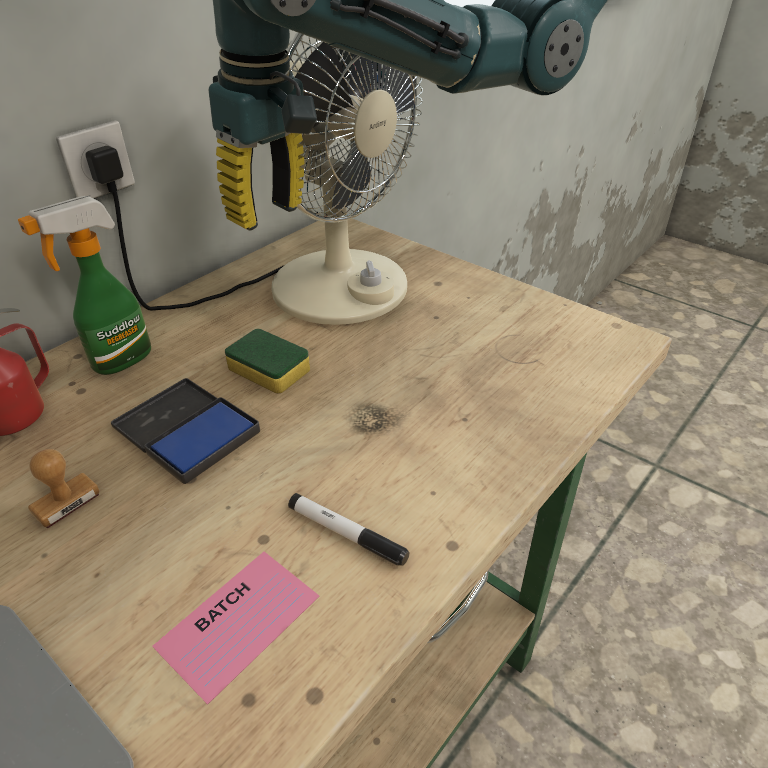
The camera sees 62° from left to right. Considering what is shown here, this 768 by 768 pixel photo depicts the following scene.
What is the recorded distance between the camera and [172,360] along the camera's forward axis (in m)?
0.866

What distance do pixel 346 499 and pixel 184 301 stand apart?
1.552 ft

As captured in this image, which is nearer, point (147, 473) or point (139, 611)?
point (139, 611)

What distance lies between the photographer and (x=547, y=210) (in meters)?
1.961

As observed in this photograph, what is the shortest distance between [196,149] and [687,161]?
260.3 centimetres

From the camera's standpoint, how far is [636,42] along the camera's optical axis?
6.427 feet

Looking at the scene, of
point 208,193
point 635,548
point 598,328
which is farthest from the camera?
point 635,548

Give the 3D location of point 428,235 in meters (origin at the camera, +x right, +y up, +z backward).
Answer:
(0.104, 0.349, -1.510)

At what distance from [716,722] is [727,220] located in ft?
7.410

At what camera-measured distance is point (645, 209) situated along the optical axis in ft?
8.883

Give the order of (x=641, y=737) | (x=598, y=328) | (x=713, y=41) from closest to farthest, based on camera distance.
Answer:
1. (x=598, y=328)
2. (x=641, y=737)
3. (x=713, y=41)

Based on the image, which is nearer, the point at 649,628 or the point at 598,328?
the point at 598,328

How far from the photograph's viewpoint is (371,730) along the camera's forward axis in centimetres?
112.0

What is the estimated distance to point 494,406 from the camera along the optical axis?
788 millimetres

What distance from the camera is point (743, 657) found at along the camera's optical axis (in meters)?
1.469

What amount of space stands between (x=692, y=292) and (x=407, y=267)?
2064 millimetres

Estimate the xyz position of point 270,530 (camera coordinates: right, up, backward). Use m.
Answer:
(-0.114, -0.147, -0.646)

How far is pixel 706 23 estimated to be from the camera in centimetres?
235.8

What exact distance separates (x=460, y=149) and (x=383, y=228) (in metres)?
0.288

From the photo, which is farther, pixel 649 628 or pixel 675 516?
pixel 675 516

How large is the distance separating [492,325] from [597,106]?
134.7cm

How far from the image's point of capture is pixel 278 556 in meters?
0.622

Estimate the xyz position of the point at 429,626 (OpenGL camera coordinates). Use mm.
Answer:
(41, -216, -574)
